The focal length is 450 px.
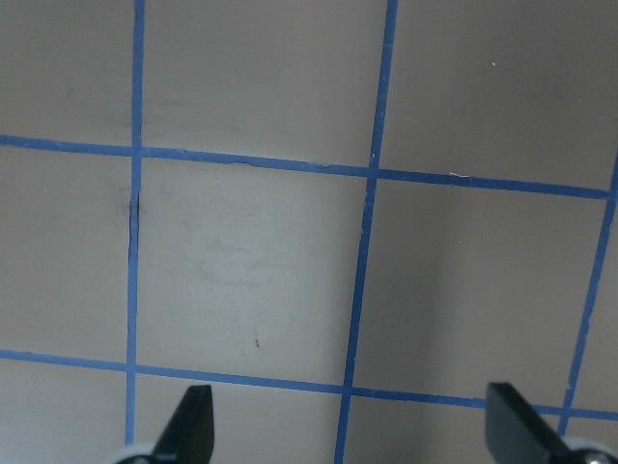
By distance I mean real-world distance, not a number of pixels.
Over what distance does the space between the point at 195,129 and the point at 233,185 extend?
0.219ft

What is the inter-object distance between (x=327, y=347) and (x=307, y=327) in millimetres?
32

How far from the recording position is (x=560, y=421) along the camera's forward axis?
49.0cm

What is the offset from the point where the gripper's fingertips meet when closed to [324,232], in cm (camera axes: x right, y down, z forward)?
(0.0, -5.7, 30.2)

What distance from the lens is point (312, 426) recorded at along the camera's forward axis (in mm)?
501

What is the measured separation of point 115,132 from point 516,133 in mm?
400

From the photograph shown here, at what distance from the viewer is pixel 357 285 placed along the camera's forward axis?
47.1cm

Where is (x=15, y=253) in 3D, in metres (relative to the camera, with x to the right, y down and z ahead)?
(-0.318, 0.024, 0.477)

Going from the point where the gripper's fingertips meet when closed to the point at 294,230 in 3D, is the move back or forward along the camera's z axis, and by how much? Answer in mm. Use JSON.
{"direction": "forward", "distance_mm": 303}

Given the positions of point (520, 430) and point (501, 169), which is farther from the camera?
point (501, 169)

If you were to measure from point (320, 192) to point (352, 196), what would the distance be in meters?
0.03

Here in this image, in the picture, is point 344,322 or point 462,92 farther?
point 344,322

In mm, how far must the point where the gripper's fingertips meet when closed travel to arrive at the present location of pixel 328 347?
331

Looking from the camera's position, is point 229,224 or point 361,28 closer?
point 361,28

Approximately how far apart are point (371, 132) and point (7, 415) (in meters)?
0.52

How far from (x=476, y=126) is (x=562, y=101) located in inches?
3.34

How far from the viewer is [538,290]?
0.47 metres

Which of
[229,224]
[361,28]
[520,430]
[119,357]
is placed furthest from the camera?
[119,357]

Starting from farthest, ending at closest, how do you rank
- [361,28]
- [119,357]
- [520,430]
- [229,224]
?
[119,357] → [229,224] → [361,28] → [520,430]

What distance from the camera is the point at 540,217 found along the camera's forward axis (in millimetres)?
453

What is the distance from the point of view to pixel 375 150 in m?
0.45

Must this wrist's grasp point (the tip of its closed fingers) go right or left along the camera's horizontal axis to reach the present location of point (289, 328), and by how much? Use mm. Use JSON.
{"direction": "left", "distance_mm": 38}

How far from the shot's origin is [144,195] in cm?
46.1

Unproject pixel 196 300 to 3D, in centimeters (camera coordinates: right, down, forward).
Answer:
(-12.5, 7.4, 48.0)

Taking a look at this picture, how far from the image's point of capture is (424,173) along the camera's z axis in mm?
448

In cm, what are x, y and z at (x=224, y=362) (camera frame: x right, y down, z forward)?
(-9.8, 14.5, 49.1)

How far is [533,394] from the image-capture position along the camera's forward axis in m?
0.49
